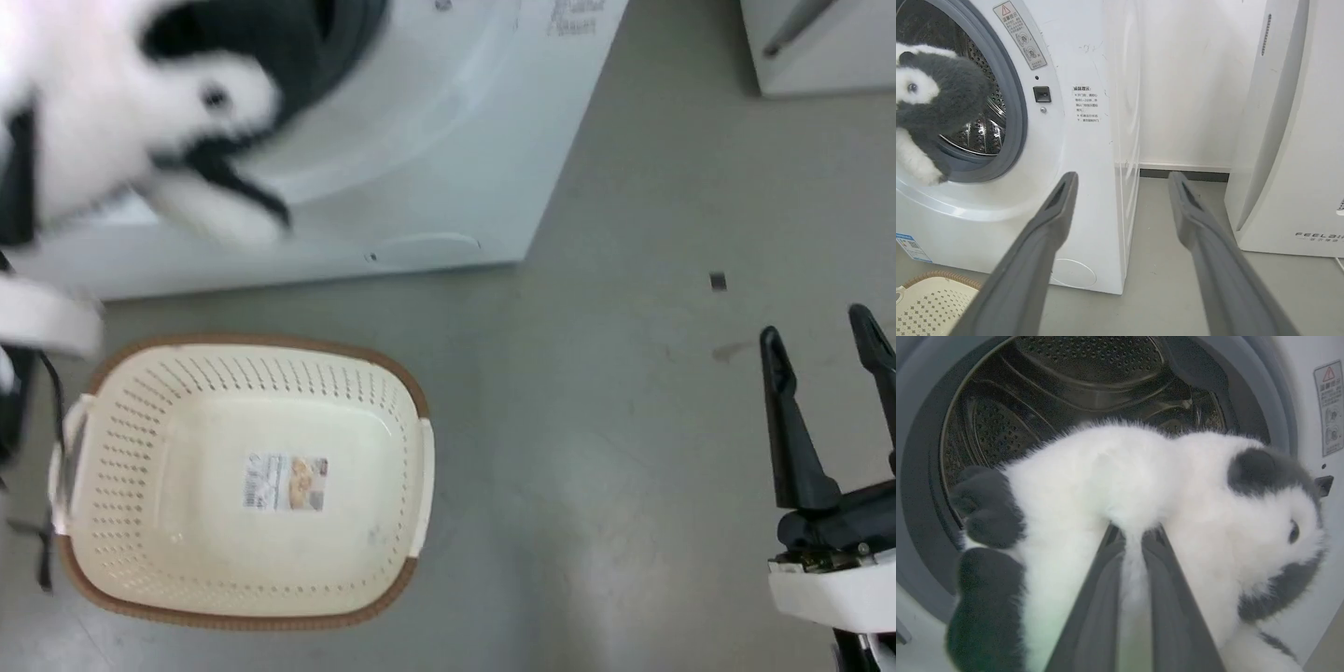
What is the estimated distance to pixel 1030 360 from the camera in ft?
1.416

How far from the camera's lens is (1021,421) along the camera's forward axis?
49.5 cm

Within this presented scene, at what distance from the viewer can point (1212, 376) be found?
18.2 cm

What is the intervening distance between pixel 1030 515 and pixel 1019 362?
0.459 m

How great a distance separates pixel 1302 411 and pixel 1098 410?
40.3 cm

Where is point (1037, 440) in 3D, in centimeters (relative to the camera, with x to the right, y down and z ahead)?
(-18.1, -14.2, 51.8)

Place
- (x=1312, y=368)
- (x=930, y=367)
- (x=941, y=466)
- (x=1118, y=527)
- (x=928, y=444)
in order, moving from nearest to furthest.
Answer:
(x=1118, y=527) → (x=930, y=367) → (x=1312, y=368) → (x=928, y=444) → (x=941, y=466)

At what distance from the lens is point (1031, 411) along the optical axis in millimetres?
484

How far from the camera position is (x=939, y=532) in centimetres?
21.4

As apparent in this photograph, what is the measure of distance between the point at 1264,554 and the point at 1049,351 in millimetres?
492

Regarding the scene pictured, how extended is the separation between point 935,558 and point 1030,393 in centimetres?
38.2

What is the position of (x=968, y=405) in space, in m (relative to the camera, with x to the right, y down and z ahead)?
(-0.306, -0.198, 0.473)

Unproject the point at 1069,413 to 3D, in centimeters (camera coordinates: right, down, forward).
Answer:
(-10.6, -19.3, 49.1)

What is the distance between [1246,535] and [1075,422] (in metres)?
0.474

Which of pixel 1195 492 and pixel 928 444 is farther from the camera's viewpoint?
pixel 928 444

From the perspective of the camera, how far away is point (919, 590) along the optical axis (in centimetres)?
18.6

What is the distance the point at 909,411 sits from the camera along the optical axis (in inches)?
5.17

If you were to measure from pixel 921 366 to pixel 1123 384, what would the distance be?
408mm

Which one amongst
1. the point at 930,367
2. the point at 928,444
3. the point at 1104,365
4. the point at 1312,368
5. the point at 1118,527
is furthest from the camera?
the point at 1104,365

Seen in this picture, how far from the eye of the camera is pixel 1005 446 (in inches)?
20.52

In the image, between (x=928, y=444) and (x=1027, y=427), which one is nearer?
(x=928, y=444)

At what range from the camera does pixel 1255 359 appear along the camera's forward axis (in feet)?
0.463

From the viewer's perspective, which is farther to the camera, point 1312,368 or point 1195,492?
point 1312,368
